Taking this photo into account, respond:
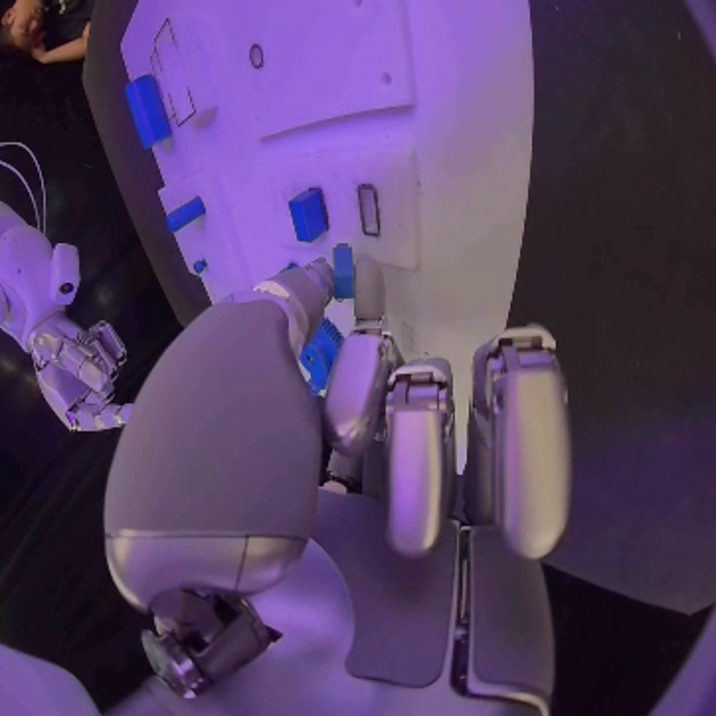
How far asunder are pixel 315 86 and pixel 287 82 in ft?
0.065

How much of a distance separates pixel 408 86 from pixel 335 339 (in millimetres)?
159

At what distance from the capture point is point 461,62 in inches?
3.22

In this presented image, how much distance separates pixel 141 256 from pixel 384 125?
41.90 inches

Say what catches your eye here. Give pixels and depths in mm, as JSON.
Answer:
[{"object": "peg", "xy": [309, 214], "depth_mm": 146}]

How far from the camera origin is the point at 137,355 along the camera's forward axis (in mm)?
890

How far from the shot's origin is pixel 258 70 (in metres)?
0.117

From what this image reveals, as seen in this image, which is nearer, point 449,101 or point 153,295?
point 449,101

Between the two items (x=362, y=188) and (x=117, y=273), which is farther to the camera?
(x=117, y=273)

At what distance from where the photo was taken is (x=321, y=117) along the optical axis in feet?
0.399

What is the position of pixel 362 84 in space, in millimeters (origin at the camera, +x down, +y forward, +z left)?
(-103, 102, -6)

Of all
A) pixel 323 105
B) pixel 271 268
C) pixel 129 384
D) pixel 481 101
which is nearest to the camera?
pixel 481 101

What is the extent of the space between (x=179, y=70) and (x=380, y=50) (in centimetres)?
15.7

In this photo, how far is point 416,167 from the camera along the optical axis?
12.0 centimetres

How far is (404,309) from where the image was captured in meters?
0.178

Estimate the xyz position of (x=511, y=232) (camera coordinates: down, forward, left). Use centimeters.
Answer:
(-4.7, 11.6, -7.6)

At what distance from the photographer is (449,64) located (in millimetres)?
84

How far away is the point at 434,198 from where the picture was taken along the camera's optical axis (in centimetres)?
12.6
